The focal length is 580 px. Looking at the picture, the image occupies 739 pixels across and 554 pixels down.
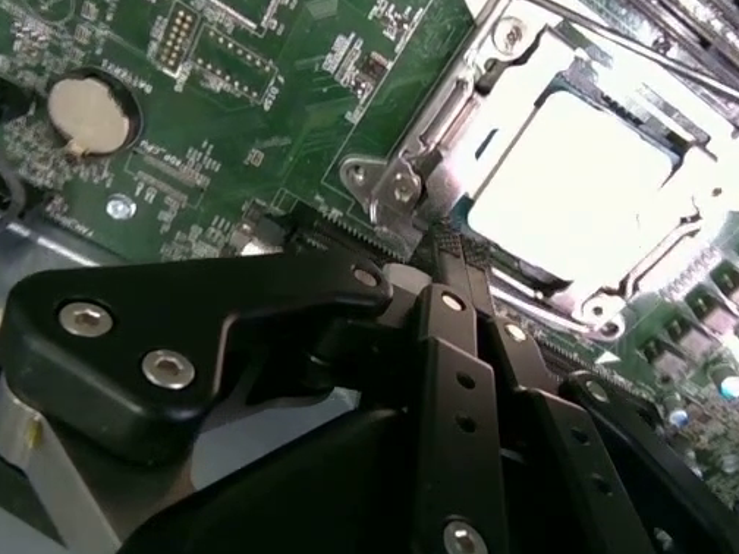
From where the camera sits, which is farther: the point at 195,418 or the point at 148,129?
the point at 148,129

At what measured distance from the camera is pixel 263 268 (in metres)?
0.101

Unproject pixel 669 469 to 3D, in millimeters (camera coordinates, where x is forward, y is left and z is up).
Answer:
(96, -52, -33)

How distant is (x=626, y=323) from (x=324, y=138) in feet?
0.358

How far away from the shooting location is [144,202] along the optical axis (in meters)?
0.172

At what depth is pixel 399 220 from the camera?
16.3 cm

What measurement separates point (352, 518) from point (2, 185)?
0.150 metres

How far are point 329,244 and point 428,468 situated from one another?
107 millimetres

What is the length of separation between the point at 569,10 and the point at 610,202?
49 mm

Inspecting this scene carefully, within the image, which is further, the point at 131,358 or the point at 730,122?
the point at 730,122

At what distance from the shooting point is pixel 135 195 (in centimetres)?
17.1

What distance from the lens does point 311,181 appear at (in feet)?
0.539

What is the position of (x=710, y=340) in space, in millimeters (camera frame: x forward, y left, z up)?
(174, -106, -20)

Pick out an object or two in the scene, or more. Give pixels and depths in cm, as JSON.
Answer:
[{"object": "coin battery", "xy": [88, 116], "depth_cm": 15.4}, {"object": "cpu", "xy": [565, 188], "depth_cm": 15.0}, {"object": "green motherboard", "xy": [229, 41], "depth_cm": 14.7}]

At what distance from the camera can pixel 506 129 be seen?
145 millimetres

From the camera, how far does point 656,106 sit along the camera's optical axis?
142mm

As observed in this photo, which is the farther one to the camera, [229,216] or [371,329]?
[229,216]

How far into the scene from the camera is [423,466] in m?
0.069
